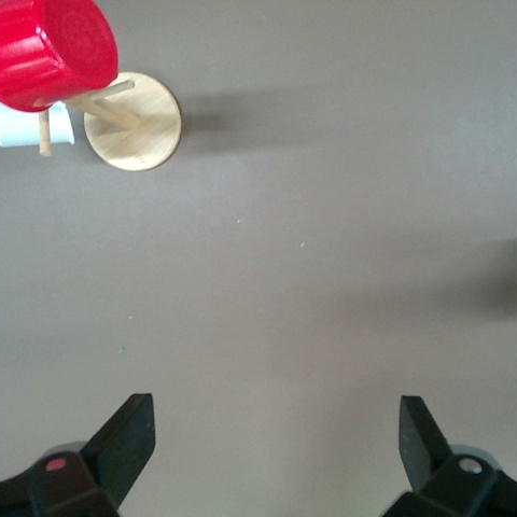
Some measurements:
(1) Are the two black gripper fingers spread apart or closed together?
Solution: The two gripper fingers are spread apart.
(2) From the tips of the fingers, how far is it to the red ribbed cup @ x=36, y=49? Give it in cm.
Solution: About 27.7 cm.
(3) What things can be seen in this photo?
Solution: A red cup, a light blue cup, a wooden stand with a round base and pegs, and two black gripper fingers are in view over a grey surface.
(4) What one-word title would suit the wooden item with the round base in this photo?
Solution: Stand
